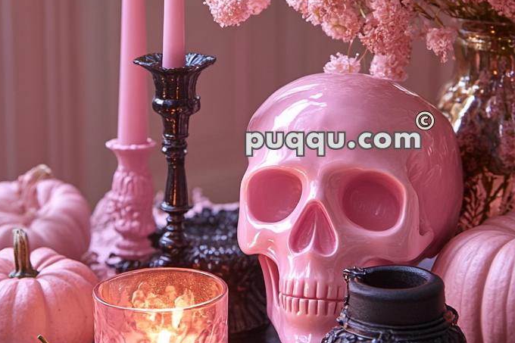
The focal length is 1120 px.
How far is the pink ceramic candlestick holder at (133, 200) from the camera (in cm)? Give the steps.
Edges: (131, 145), (130, 260)
Real span ≈ 12.1 cm
Span in the image = √((131 − 130)² + (260 − 145)²) = 115 px
Depth = focal length × real span ÷ span in the image = 1120 × 12.1 ÷ 115 = 117.8 cm
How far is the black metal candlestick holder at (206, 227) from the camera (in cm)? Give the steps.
Edges: (185, 54), (245, 333)
Real span ≈ 26.8 cm
Span in the image = √((245 − 185)² + (333 − 54)²) = 285 px
Depth = focal length × real span ÷ span in the image = 1120 × 26.8 ÷ 285 = 105.3 cm
